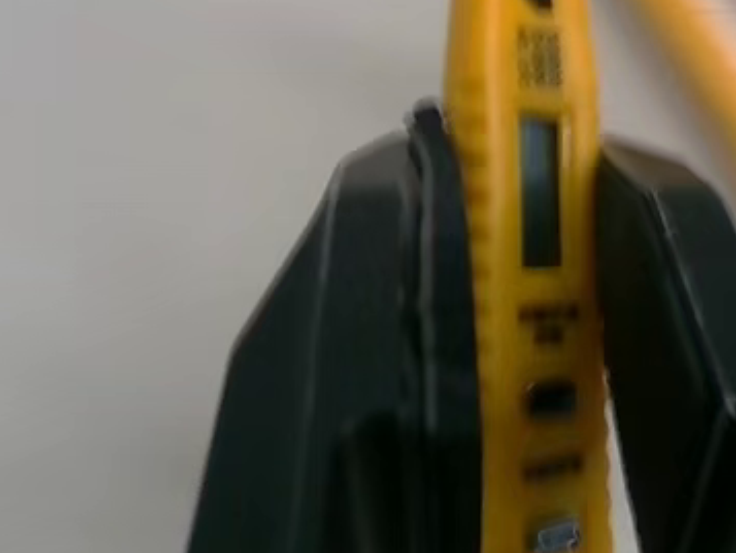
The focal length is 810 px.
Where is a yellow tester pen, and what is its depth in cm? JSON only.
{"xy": [520, 71], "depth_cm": 8.7}
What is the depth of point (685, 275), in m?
0.065
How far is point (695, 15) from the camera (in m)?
0.155
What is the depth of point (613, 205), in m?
0.082
